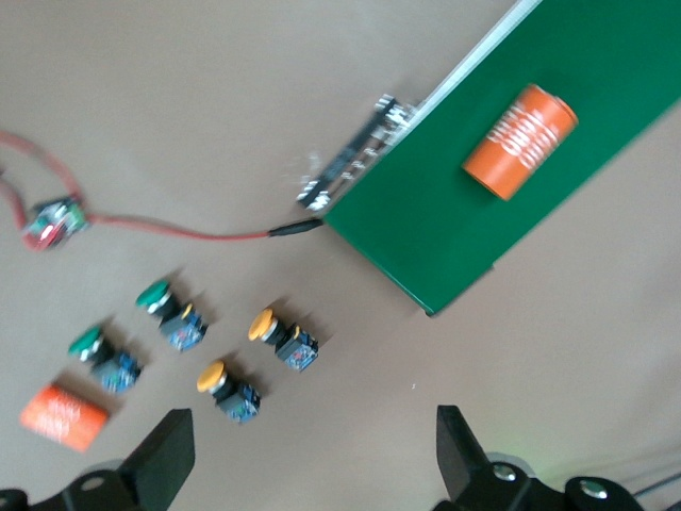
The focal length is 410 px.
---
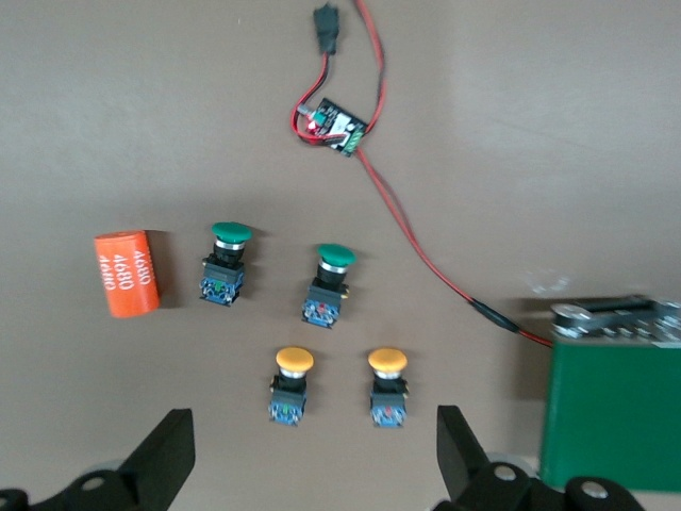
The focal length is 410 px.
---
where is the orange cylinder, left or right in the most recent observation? left
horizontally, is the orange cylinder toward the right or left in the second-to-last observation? right
